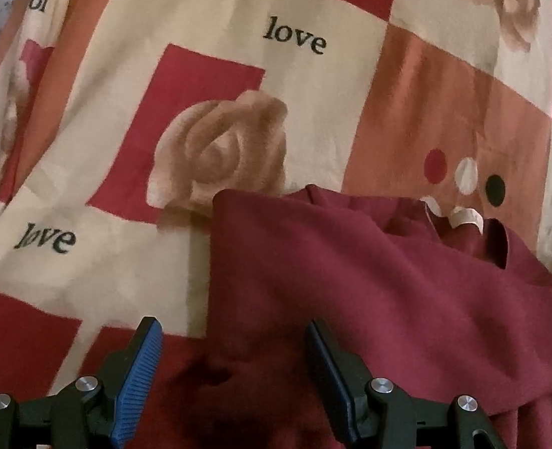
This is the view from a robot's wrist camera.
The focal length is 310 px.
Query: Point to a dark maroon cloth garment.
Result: (362, 296)
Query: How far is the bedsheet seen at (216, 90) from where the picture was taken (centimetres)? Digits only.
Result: 23.0
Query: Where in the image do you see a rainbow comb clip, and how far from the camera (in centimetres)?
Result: Rainbow comb clip not found
